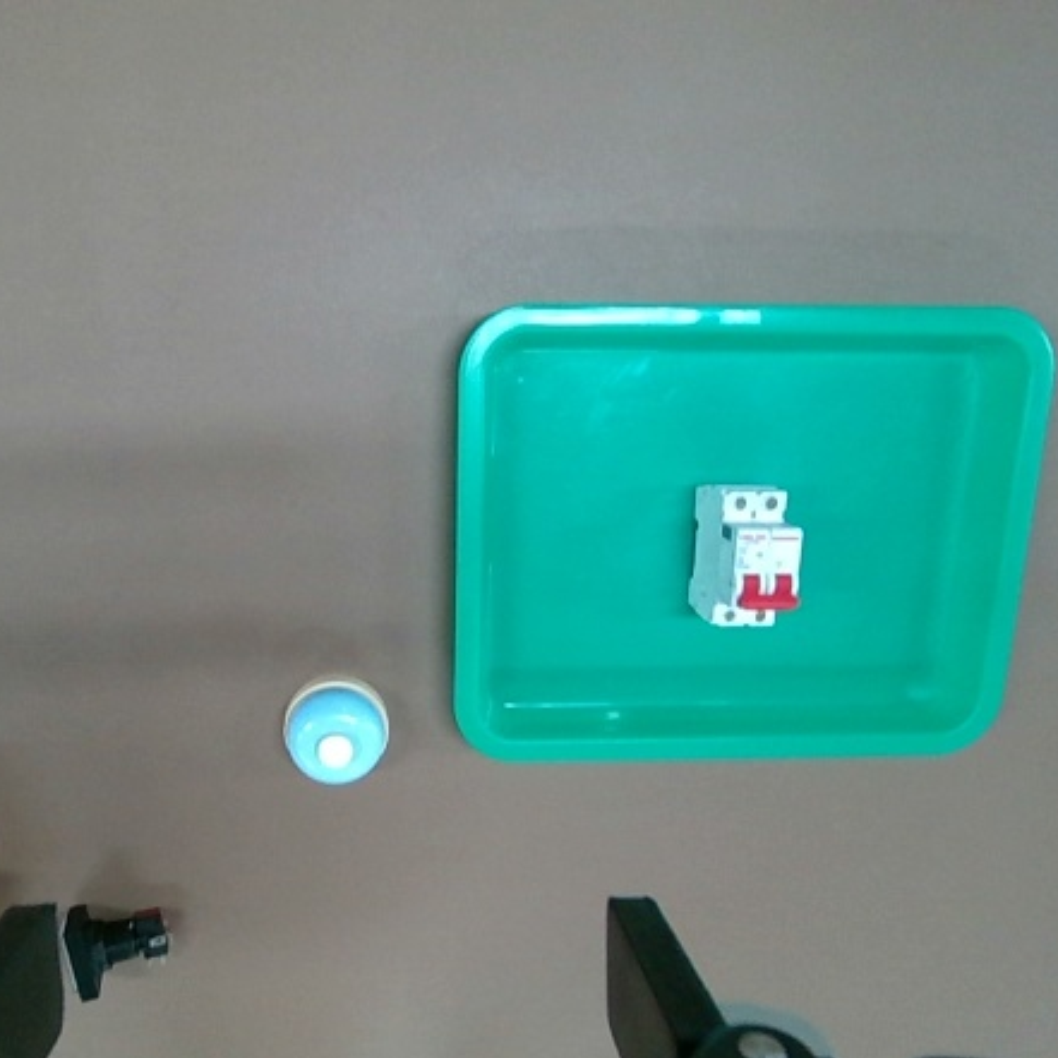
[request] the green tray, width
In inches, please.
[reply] 13.0
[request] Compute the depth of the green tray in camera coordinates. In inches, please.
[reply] 21.3
